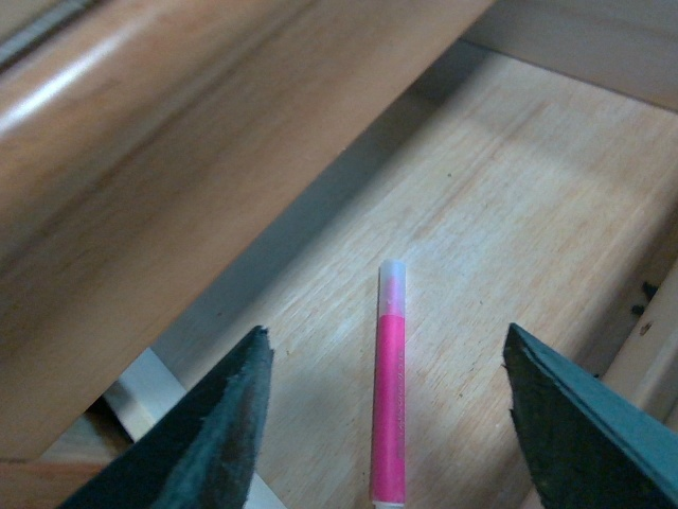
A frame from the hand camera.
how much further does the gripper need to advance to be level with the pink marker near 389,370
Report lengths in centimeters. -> 9.3 centimeters.
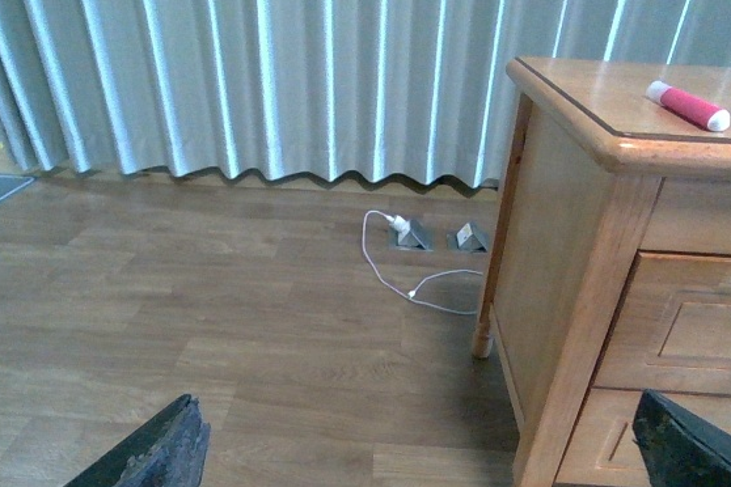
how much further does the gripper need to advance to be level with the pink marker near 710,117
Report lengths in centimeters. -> 33.4 centimeters.
